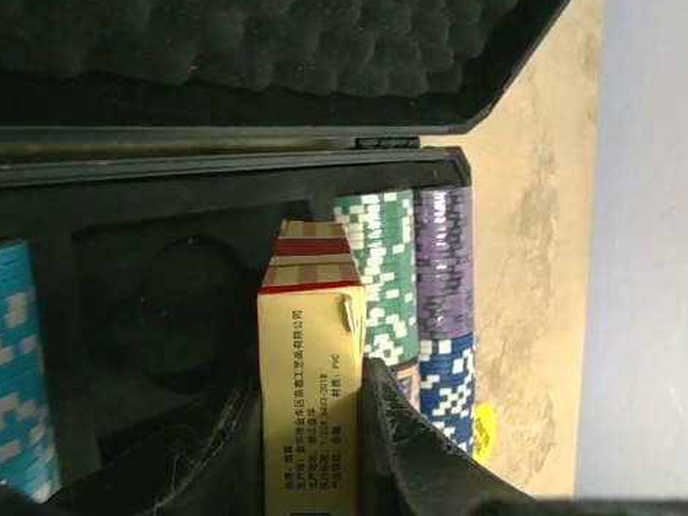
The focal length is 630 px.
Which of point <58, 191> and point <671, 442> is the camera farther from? Point <671, 442>.
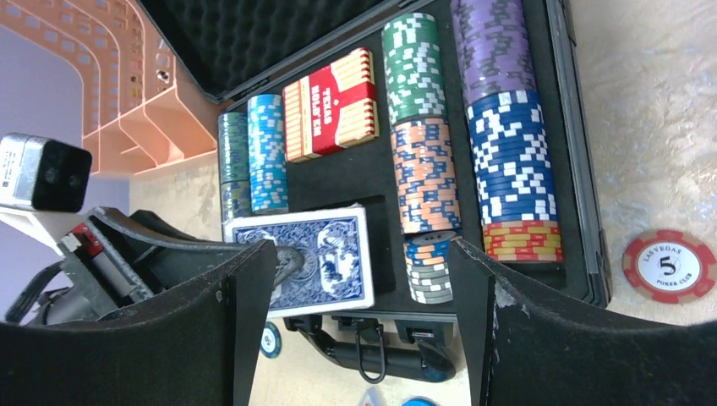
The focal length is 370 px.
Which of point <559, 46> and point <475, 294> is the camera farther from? Point <559, 46>.
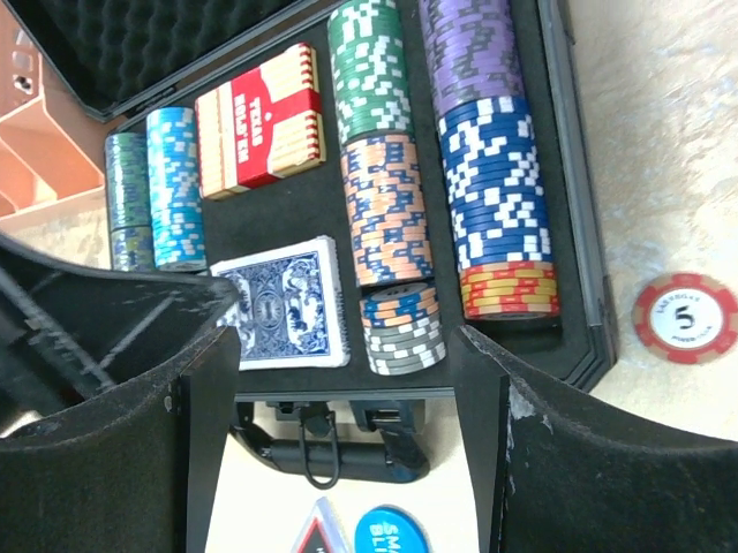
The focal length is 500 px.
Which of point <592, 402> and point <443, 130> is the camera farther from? Point <443, 130>.
